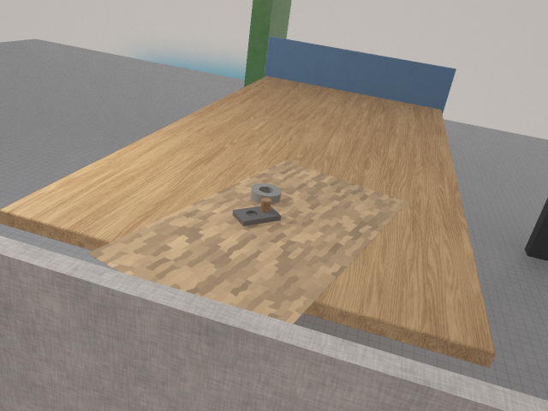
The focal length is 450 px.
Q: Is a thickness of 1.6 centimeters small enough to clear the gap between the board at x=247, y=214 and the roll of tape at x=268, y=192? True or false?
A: true
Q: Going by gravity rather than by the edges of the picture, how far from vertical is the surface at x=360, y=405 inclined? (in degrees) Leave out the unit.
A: 0
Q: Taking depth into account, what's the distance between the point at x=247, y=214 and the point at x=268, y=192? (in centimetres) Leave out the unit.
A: 13.0
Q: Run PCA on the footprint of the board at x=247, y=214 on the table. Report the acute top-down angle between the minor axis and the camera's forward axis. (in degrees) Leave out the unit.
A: 30
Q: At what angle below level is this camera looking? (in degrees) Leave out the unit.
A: 26
